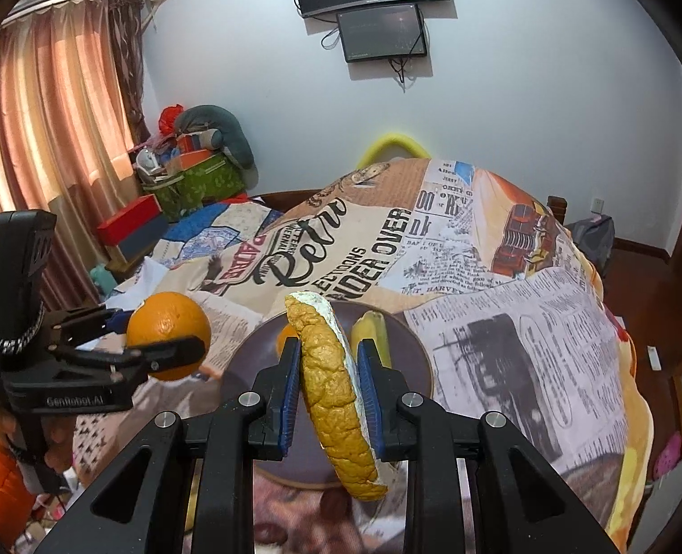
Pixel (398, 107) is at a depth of 1177 mm.
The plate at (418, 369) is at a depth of 222 mm.
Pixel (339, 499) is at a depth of 143 mm.
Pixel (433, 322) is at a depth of 273 mm.
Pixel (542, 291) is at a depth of 290 mm.
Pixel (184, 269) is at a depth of 437 mm.
